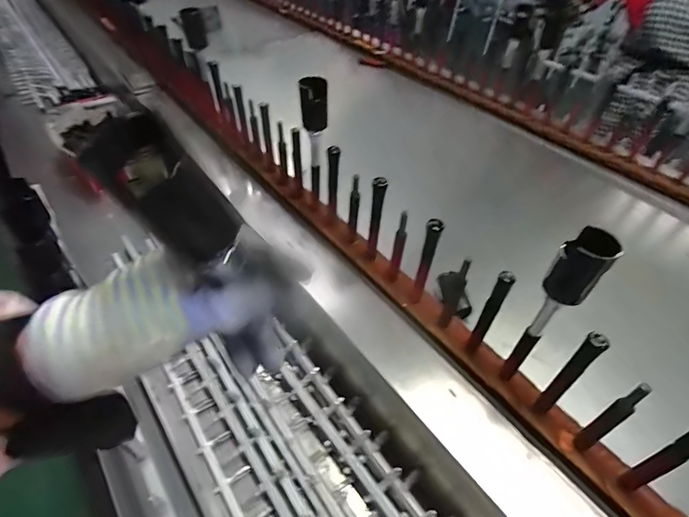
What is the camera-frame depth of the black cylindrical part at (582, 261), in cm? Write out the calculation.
Edges: (607, 231), (550, 299)
Real span across the line of sight ≈ 8.0 cm
Span in the image = √((607 - 550)² + (299 - 231)²) = 89 px
Focal length ≈ 400 px
Depth = focal length × real span / span in the image = 400 × 8.0 / 89 = 36.0 cm
